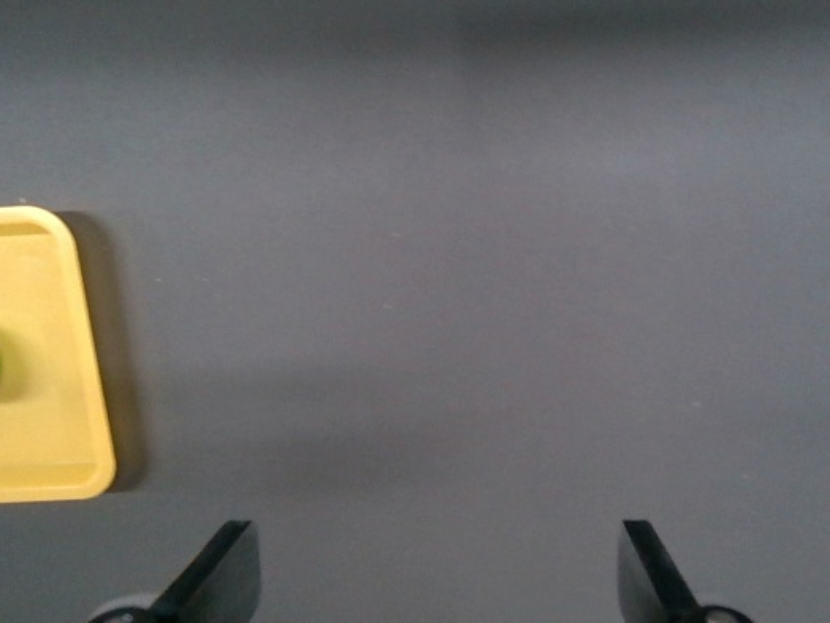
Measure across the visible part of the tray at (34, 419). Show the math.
True size ≈ 26.9 cm
Edge pixels: (36, 208), (36, 501)
Apparent size = 501 − 208 = 293 px
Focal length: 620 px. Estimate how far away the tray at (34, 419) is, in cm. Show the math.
Distance from the camera = focal length × true size ÷ apparent size = 620 × 26.9 ÷ 293 = 56.9 cm
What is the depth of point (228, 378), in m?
0.56
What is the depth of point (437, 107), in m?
0.51
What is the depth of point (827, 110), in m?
0.51
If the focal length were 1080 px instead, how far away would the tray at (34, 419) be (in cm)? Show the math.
Distance from the camera = focal length × true size ÷ apparent size = 1080 × 26.9 ÷ 293 = 99.2 cm
